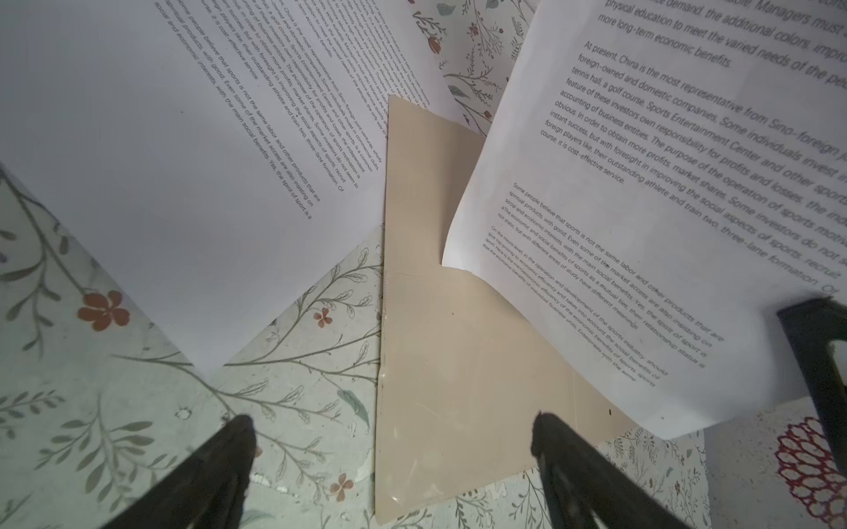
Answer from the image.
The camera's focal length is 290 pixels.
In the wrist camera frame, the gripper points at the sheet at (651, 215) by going up.
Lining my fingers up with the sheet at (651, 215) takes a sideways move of 5 inches to the right.
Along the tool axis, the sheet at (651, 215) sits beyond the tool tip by 3 inches.
